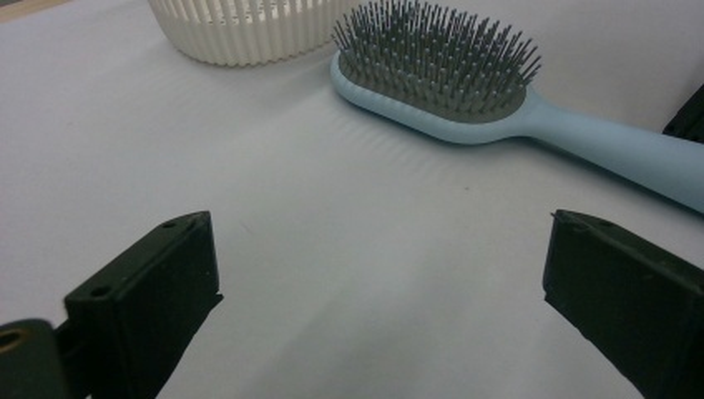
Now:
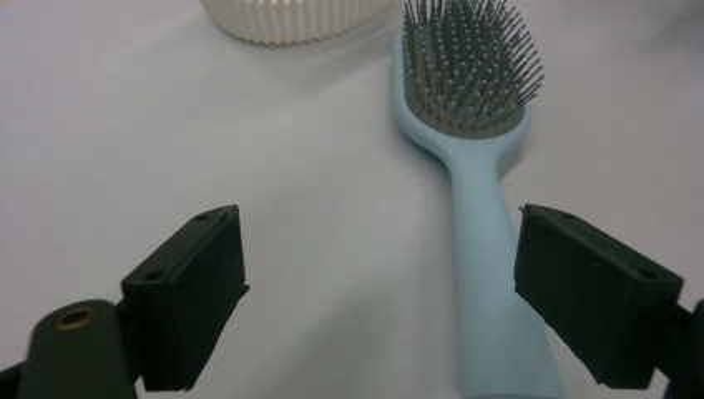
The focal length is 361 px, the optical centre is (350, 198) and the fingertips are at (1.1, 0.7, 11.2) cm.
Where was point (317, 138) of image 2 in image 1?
[289, 155]
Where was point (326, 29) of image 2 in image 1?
[290, 47]
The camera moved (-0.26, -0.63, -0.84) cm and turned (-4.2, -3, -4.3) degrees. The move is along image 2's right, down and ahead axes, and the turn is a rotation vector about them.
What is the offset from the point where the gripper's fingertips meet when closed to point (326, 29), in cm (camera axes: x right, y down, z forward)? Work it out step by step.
Same point in image 1: (290, 47)
Lens distortion: small
Corrected for the turn = (290, 47) rotated by (4.2, 3, 4.3) degrees = (320, 12)
Parallax in y = 12 - 29 = -17 px
Pixels from centre = 12 - 198 = -186 px
Depth = (focal length * move down - pixels from centre * move ahead) / parallax = (361 * (-0.63) - (-186) * (-0.84)) / (-17) = (-227.43 - 156.24) / (-17) = -383.67 / (-17) = 22.6 cm
Right of the camera ≈ -1.5 cm
Down from the camera ≈ -10.7 cm
From the fingertips = (right, down, depth) - fingertips = (-1.5, -10.7, 22.6) - (1.1, 0.7, 11.2) = (-2.6, -11.4, 11.4) cm
Between the fingers? no
